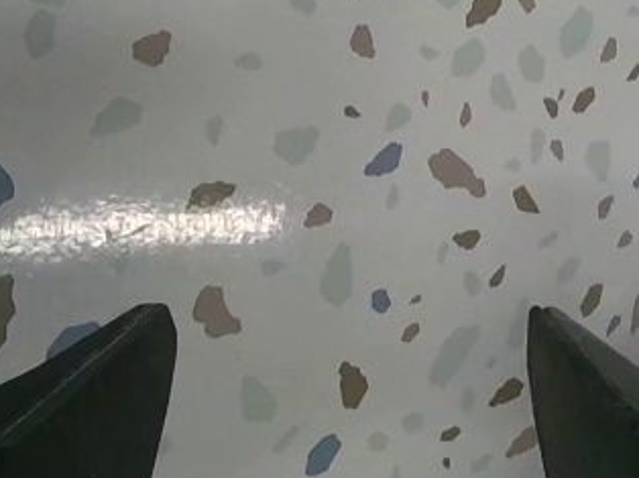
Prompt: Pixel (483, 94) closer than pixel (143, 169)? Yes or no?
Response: no

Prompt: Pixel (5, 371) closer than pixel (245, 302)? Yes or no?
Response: yes

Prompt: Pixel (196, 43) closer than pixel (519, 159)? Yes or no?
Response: yes

